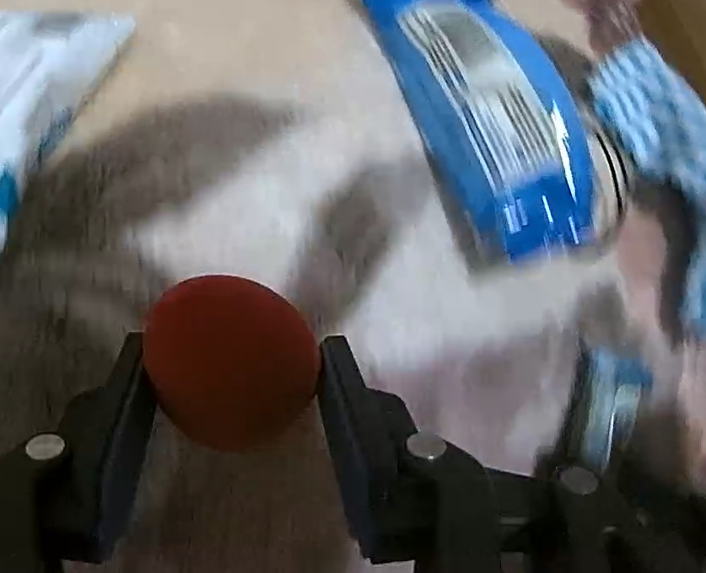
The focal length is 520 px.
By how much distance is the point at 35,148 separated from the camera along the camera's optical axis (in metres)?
0.117

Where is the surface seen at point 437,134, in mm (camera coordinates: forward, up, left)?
(182, 54, -32)

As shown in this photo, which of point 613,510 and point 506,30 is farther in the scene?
point 506,30

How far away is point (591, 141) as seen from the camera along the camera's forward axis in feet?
0.774

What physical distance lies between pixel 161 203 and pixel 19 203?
0.137ft

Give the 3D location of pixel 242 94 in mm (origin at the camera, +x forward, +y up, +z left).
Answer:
(157, 62, 35)

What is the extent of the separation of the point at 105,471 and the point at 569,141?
0.165 meters

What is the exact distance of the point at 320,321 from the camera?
6.19 inches

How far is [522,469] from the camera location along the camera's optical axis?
0.611 feet

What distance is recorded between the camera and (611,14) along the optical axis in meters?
0.291

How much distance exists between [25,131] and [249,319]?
78mm

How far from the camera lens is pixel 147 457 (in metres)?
0.129

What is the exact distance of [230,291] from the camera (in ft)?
0.307

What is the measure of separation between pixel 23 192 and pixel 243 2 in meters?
0.108

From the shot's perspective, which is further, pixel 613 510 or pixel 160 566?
pixel 160 566

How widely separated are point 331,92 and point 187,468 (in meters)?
0.130

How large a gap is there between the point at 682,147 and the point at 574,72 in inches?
2.78

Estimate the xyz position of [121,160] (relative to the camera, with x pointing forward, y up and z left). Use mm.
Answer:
(136, 36, 66)

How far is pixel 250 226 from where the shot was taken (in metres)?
0.150

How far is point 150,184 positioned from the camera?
138 mm

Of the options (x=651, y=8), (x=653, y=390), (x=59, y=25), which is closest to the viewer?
(x=59, y=25)

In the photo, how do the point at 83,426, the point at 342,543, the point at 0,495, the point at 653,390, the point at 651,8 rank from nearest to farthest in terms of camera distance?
1. the point at 0,495
2. the point at 83,426
3. the point at 342,543
4. the point at 653,390
5. the point at 651,8

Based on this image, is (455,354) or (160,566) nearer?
(160,566)
